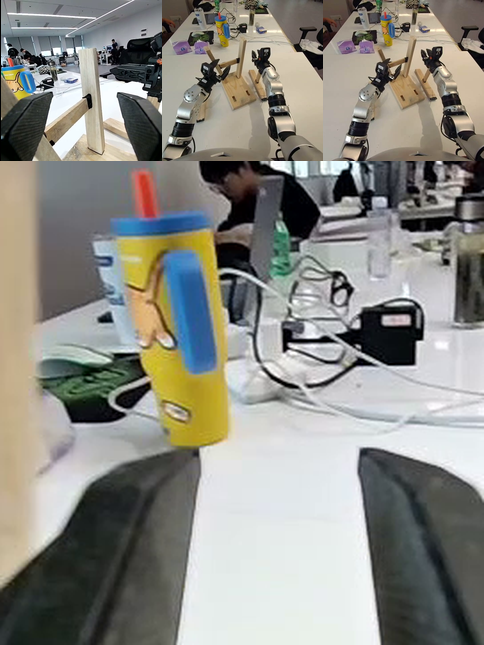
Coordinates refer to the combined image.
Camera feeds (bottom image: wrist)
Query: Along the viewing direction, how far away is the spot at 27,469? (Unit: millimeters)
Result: Depth: 107 mm.
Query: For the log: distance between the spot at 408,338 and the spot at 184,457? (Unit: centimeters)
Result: roughly 53.6 cm
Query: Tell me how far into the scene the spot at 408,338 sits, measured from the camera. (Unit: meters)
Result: About 0.591 m from the camera.
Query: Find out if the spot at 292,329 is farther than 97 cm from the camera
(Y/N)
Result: N
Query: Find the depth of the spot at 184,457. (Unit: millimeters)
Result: 97 mm from the camera.
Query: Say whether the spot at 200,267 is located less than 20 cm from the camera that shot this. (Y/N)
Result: N
